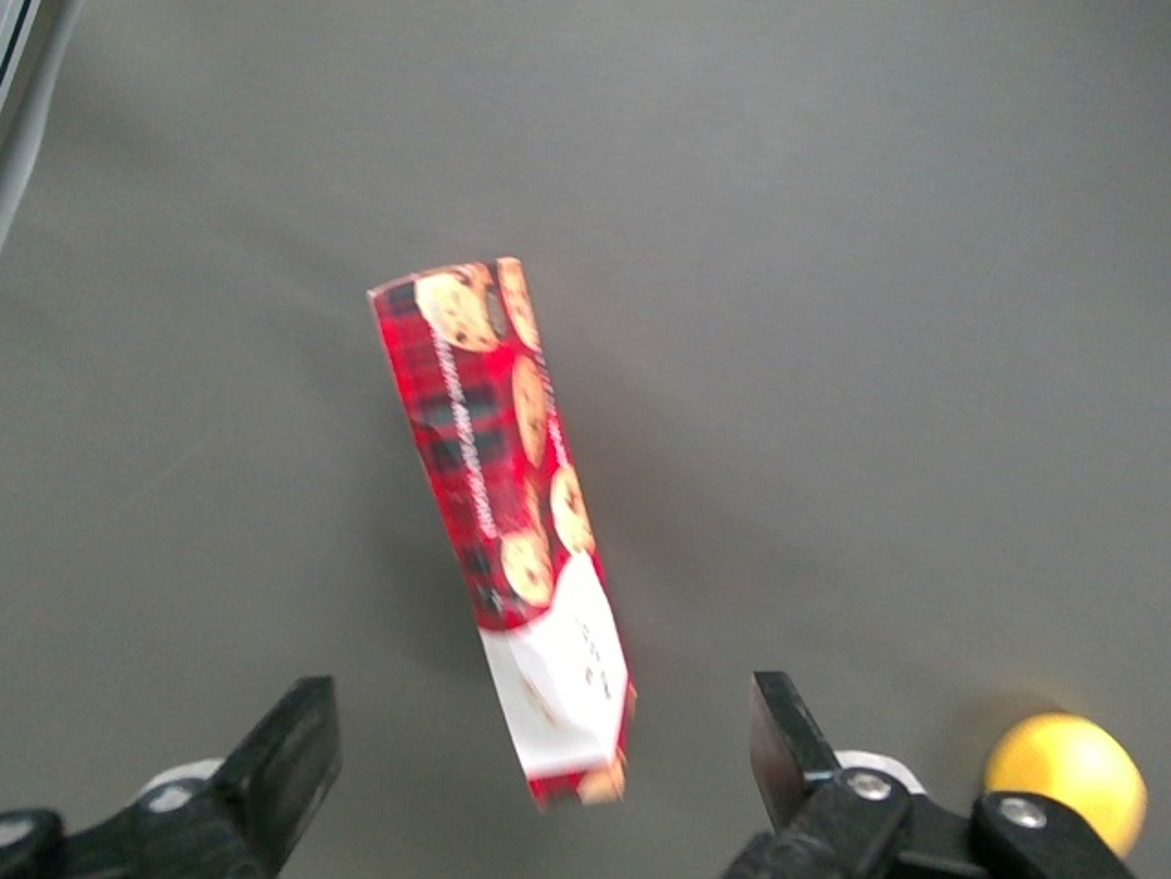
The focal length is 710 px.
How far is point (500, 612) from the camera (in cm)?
29.0
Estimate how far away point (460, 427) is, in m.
0.276
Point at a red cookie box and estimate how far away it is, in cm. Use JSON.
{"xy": [513, 513], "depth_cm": 29.0}
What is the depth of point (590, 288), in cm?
36.1
